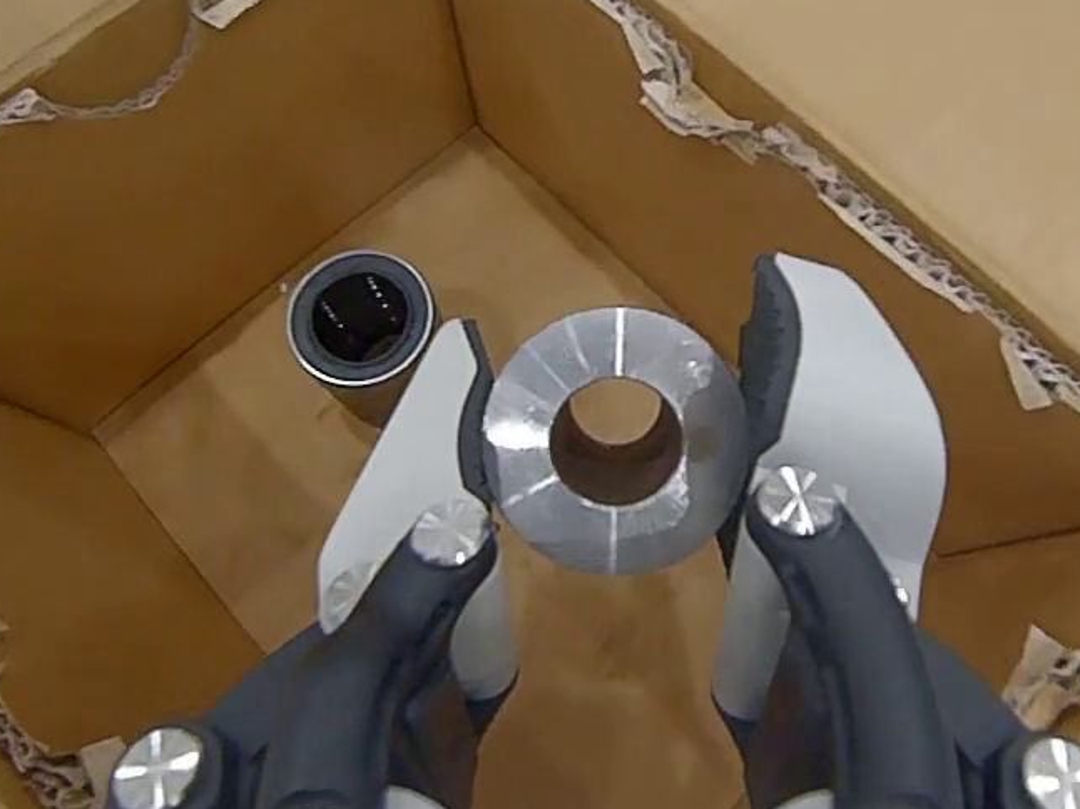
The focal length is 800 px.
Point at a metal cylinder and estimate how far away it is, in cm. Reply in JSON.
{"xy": [361, 315], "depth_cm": 29.7}
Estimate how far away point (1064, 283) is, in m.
0.194
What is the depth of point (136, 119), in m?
0.242
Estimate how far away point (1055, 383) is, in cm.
19.7
